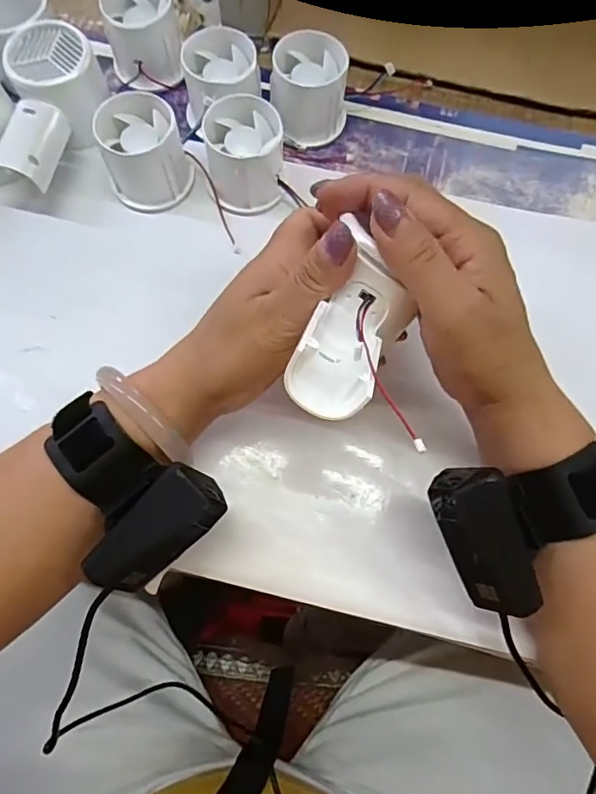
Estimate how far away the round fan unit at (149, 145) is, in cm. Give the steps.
Edges: (122, 93), (164, 210)
Physical size ≈ 8.5 cm
Apparent size = √((164 - 122)² + (210 - 93)²) = 124 px
Focal length ≈ 500 px
Distance from the camera = focal length · physical size / apparent size = 500 · 8.5 / 124 = 34.3 cm
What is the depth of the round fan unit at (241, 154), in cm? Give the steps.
Edges: (243, 93), (243, 215)
Physical size ≈ 8.3 cm
Apparent size = 215 - 93 = 122 px
Distance from the camera = focal length · physical size / apparent size = 500 · 8.3 / 122 = 34.0 cm
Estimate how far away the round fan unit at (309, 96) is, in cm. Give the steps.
Edges: (312, 30), (305, 148)
Physical size ≈ 8.5 cm
Apparent size = √((312 - 305)² + (148 - 30)²) = 118 px
Distance from the camera = focal length · physical size / apparent size = 500 · 8.5 / 118 = 36.0 cm
